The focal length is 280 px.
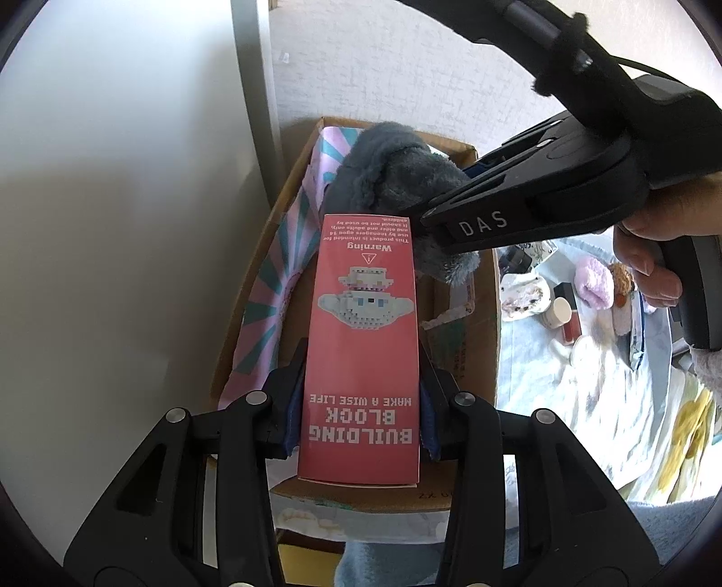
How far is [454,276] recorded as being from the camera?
12.7 centimetres

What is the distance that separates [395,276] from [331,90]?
23.9 cm

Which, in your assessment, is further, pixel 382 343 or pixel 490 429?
pixel 382 343

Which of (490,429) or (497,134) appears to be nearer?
(490,429)

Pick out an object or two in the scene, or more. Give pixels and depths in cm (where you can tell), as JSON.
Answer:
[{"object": "patterned cloth", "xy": [600, 398]}, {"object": "cup", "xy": [557, 311], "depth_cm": 29.5}, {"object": "open cardboard box", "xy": [489, 311]}, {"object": "slipper", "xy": [392, 176]}, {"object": "red building-block box", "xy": [363, 342], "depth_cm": 9.7}]

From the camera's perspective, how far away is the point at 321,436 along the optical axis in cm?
8.4

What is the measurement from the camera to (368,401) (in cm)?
8.9

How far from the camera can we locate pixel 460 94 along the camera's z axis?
214mm

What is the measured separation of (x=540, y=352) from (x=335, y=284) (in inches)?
12.72

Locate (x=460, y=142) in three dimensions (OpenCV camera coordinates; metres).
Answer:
(0.111, -0.167, 0.262)

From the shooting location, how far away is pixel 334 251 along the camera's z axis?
0.114 m

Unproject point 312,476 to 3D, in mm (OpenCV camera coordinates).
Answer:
(-16, 61, 77)

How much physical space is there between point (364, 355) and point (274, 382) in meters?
0.033

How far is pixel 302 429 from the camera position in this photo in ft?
0.277

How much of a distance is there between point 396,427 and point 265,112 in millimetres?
297

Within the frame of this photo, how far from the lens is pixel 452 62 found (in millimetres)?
183

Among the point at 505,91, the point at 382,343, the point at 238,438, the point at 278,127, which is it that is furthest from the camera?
the point at 278,127

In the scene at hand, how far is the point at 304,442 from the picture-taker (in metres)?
0.082
